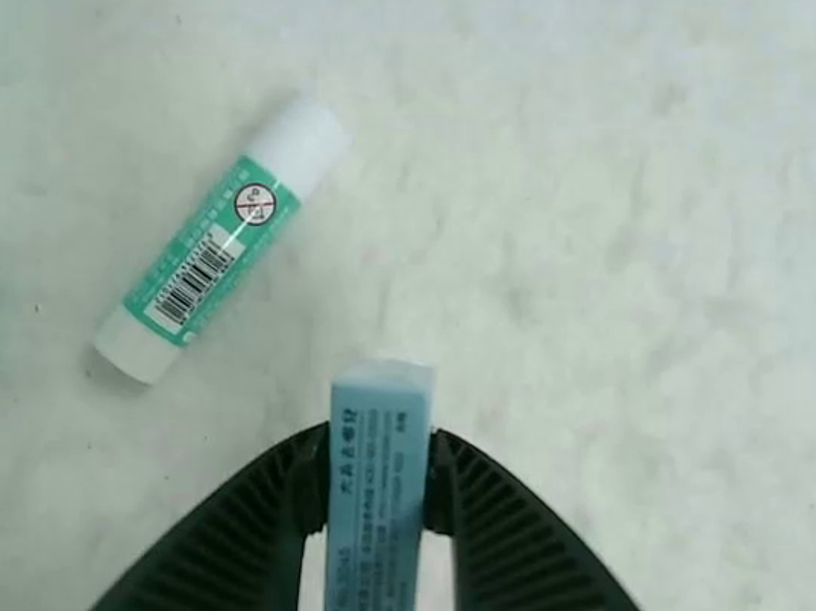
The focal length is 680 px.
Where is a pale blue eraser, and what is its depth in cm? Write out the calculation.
Pixel: (375, 514)
Endpoints: (328, 534), (419, 538)
Size in pixels = sqrt((419 - 328)^2 + (538 - 534)^2) = 91 px
Real size: about 1.7 cm
Distance from the camera = focal length * real size / size in pixels = 680 * 1.7 / 91 = 12.7 cm
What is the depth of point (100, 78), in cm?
18.8
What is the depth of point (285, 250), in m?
0.184
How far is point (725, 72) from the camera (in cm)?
18.3
